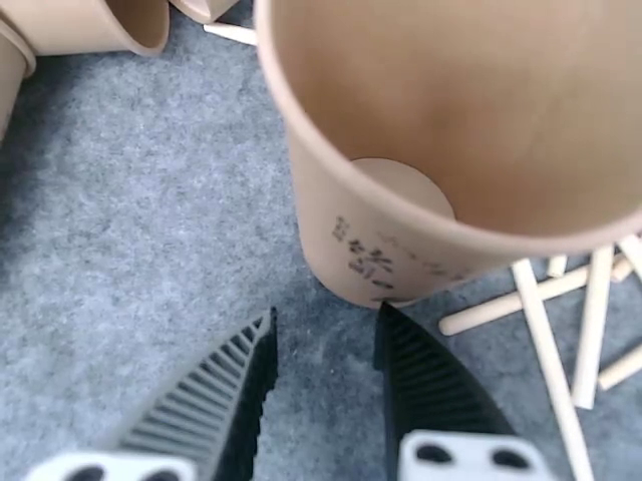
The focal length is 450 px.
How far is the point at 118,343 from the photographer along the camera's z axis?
0.136 metres

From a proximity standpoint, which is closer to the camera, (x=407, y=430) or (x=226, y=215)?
(x=407, y=430)

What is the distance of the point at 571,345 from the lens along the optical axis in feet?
0.442

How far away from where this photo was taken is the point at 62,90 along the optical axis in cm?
15.4

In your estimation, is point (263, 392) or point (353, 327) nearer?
point (263, 392)

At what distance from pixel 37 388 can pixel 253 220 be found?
80 mm

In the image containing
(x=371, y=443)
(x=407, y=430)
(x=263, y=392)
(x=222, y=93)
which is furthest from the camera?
(x=222, y=93)

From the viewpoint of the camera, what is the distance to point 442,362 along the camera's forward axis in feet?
0.322

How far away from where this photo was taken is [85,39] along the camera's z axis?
5.19 inches

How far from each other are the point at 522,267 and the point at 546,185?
54mm

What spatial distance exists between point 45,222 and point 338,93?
101 millimetres

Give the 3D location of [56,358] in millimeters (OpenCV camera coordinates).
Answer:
(-78, 35, 135)

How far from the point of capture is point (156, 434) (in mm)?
80

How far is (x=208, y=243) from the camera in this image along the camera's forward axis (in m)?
0.143

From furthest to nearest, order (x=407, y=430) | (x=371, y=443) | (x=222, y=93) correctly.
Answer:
(x=222, y=93)
(x=371, y=443)
(x=407, y=430)

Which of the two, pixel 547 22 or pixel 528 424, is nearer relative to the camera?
pixel 547 22

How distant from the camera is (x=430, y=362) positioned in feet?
0.323

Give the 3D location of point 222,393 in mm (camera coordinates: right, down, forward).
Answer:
(-19, 30, 90)

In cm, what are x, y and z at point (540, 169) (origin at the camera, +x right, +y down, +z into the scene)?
(4.6, -1.5, 9.4)

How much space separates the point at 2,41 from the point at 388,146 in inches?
4.46

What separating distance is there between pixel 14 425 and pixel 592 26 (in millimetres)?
172

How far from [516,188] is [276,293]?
74mm

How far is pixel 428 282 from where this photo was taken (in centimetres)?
8.5
